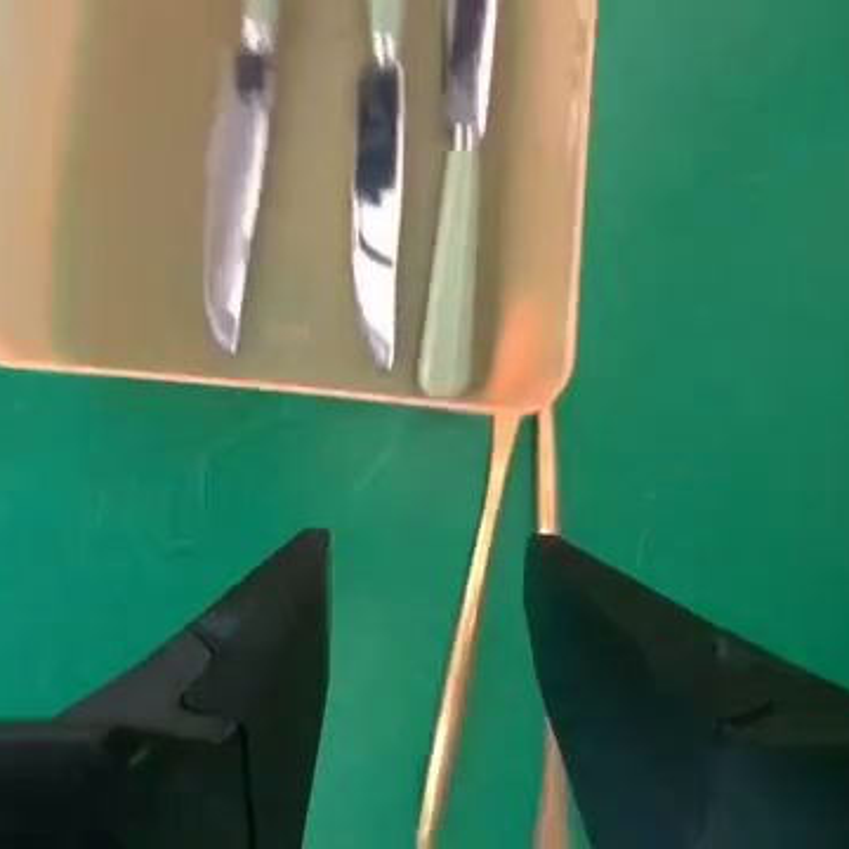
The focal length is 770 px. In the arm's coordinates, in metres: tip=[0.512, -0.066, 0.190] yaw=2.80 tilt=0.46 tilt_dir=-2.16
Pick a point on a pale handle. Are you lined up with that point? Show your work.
Pale handle: at (444, 364)
Spot straight below the gripper: (329, 529)
Error right in the picture ≈ 0.044 m
Error up in the picture ≈ 0.064 m
Picture right, in the arm's axes = (cos(yaw), sin(yaw)) = (cos(2.80), sin(2.80)) = (-0.942, 0.335)
Picture up, in the arm's axes = (-sin(yaw), cos(yaw)) = (-0.335, -0.942)
Move = error right · picture right + error up · picture up = 0.044 · (-0.942, 0.335) + 0.064 · (-0.335, -0.942) = (-0.063, -0.046) m
New position = tip + move = (0.512, -0.066) + (-0.063, -0.046) = (0.449, -0.112) m
Length of the move = √((-0.063)² + (-0.046)²) = 0.078 m
Lined up (within 0.02 m)? 0.078 ≥ 0.02, so no
